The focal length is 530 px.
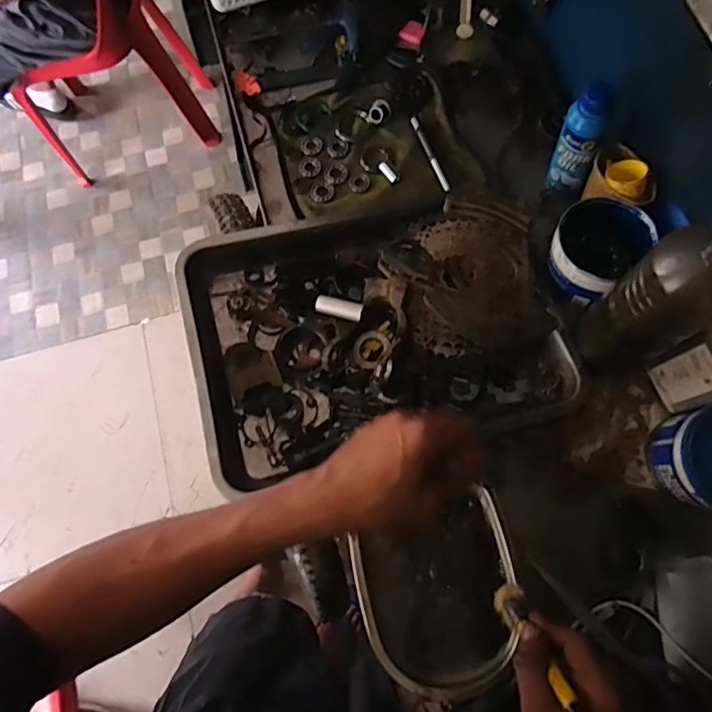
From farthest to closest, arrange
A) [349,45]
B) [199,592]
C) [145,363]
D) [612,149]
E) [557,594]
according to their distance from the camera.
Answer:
[145,363] > [349,45] > [612,149] > [557,594] > [199,592]

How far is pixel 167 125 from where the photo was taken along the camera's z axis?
179.1 centimetres

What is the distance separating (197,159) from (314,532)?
5.392ft

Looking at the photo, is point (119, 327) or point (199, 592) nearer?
point (199, 592)

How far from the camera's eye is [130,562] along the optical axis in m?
0.366

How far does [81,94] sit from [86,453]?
3.998ft

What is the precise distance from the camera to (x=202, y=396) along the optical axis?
0.537 m

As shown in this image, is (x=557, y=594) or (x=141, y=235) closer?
(x=557, y=594)

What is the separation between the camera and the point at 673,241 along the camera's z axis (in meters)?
0.392

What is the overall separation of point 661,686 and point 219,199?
915 millimetres

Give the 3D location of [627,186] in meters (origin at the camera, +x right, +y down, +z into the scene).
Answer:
(0.288, -0.180, 0.553)

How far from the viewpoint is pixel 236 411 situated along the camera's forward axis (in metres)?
0.565

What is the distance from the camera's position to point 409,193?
668 millimetres

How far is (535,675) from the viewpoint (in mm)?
404

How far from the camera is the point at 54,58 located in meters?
1.301

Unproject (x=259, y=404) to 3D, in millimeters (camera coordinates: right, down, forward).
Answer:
(-101, 50, 562)

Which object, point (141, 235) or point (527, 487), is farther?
point (141, 235)

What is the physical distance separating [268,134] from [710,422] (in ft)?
2.022

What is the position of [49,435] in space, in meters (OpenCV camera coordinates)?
(-0.849, 0.218, 1.495)

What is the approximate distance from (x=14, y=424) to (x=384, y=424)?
146.4cm

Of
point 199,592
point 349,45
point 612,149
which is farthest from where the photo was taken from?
point 349,45

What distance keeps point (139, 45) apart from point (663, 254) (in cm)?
154.3

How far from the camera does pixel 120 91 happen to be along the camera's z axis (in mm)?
1841
